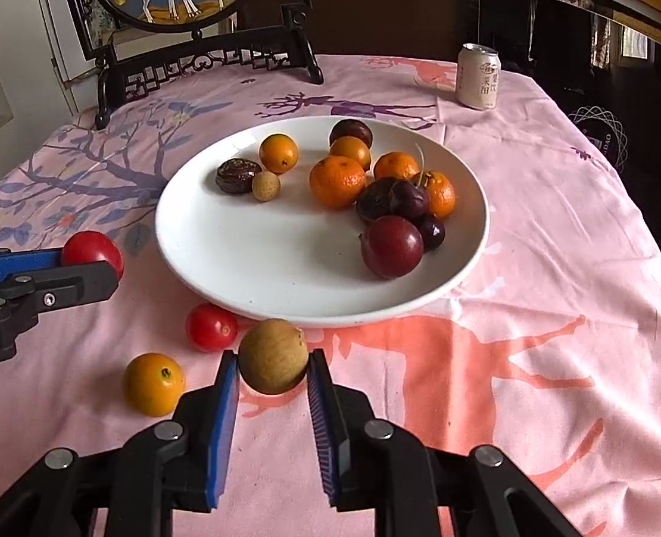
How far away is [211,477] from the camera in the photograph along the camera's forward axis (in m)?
0.065

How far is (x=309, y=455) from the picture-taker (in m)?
0.171

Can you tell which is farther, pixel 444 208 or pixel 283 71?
pixel 283 71

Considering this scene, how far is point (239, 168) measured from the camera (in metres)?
0.302

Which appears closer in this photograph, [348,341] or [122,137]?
[348,341]

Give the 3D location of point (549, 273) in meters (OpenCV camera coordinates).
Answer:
(0.171, 0.004, 0.247)

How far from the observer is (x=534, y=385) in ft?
0.619

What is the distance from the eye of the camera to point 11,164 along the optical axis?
3.056 ft

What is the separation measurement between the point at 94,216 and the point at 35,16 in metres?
1.377

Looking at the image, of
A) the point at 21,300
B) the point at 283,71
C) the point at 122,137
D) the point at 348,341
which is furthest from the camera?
the point at 283,71

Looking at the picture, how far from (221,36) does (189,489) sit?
0.640 metres

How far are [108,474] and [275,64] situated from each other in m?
0.662

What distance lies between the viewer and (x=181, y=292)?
0.244 m

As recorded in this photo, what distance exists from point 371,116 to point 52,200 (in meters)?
0.410

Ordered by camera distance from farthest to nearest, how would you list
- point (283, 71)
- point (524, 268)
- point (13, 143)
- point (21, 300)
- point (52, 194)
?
1. point (13, 143)
2. point (283, 71)
3. point (52, 194)
4. point (524, 268)
5. point (21, 300)

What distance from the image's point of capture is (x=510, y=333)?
0.706 feet

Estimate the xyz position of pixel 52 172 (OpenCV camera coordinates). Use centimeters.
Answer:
(-39.6, -14.3, 40.4)

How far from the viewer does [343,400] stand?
0.093 metres

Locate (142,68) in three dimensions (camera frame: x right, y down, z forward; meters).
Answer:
(-0.313, -0.352, 0.506)

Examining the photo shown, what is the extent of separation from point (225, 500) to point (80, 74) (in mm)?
1699

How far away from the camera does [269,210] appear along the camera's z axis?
0.296 m

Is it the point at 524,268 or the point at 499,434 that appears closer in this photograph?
the point at 499,434

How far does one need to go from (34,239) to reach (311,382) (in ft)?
1.183
